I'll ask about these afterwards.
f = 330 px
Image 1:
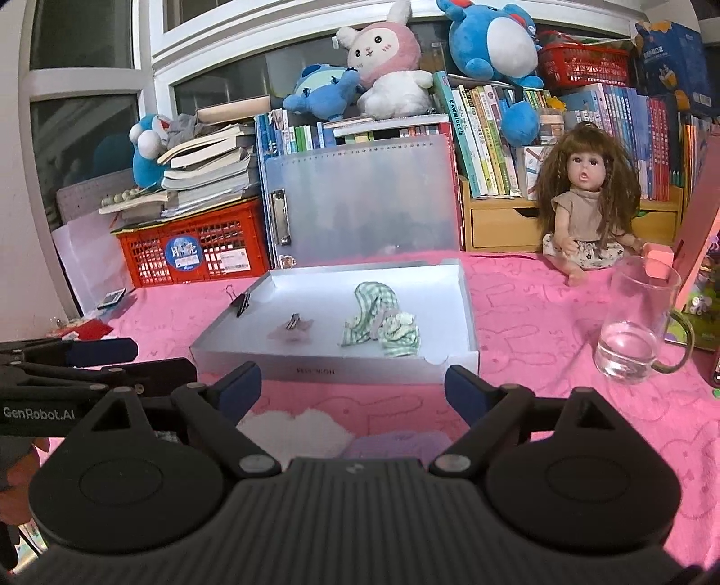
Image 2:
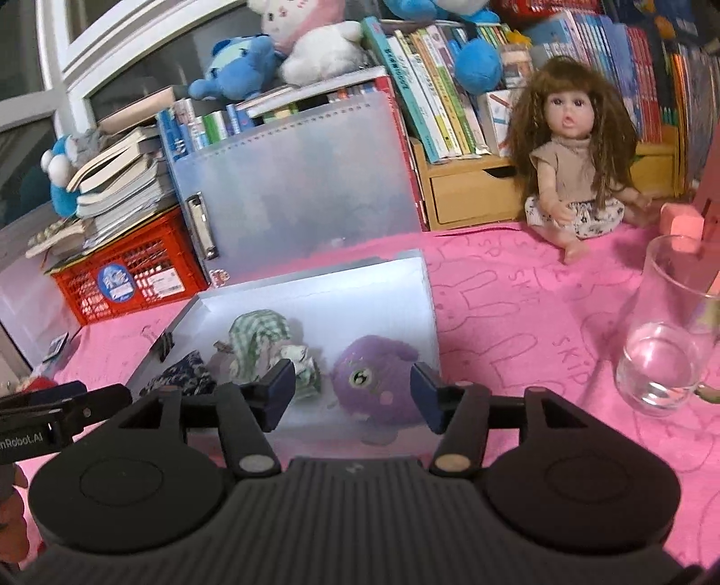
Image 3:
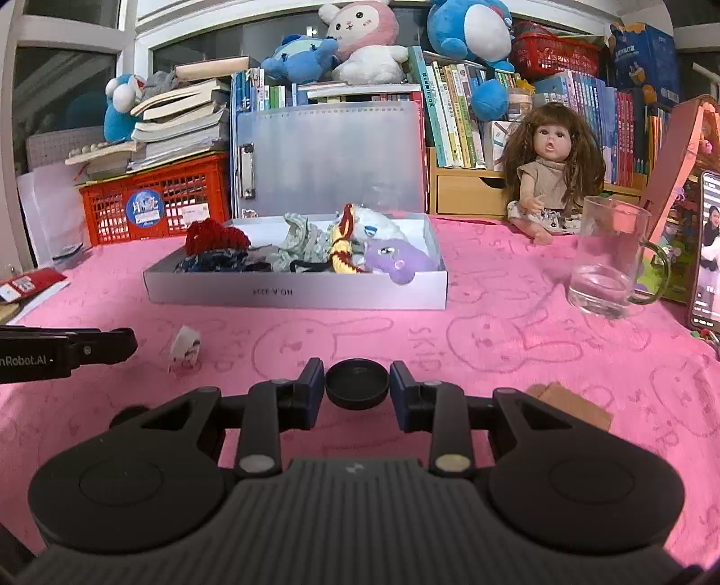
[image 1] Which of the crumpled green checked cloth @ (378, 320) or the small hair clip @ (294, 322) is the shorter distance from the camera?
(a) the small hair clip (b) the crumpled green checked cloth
b

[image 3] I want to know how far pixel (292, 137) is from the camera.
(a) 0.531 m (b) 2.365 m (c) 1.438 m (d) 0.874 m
a

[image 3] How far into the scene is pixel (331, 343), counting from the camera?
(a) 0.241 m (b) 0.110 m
a

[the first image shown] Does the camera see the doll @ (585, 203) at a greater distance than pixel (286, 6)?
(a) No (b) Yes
a

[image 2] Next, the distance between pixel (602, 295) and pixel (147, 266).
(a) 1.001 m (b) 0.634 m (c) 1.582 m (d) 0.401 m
b

